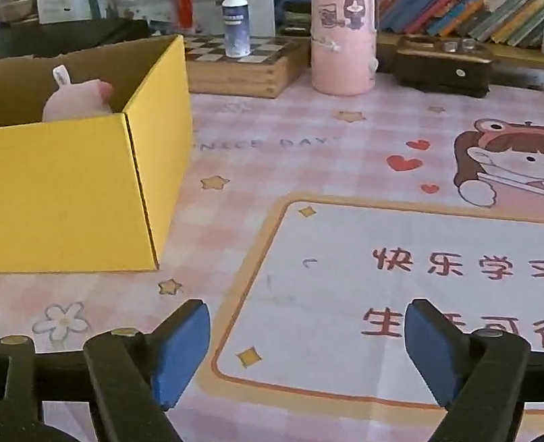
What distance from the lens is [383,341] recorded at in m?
0.282

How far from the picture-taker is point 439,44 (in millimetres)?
615

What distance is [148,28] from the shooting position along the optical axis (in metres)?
0.820

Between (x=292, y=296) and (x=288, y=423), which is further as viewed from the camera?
(x=292, y=296)

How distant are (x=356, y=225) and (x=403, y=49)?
13.50 inches

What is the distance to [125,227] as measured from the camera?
1.065ft

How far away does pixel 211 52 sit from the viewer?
0.656 m

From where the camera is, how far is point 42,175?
0.988ft

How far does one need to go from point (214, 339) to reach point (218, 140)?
0.913 feet

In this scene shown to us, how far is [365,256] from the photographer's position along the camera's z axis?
0.349 meters

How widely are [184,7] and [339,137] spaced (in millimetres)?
414

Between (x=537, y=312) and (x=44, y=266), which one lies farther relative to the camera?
(x=44, y=266)

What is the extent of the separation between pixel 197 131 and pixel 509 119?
0.366 metres

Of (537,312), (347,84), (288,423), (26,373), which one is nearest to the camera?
(26,373)

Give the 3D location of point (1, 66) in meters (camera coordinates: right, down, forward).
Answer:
(-0.290, -0.158, 0.461)

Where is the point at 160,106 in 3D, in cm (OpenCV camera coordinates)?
(-8.5, -8.6, 36.9)

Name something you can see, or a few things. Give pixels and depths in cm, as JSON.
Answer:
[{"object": "yellow box", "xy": [33, 186], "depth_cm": 30.5}, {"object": "pink cylinder", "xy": [343, 31], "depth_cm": 57.5}, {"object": "pink plush toy", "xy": [77, 102], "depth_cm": 38.5}, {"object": "printed desk mat", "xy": [526, 281], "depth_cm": 31.2}]

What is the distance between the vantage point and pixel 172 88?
16.37 inches
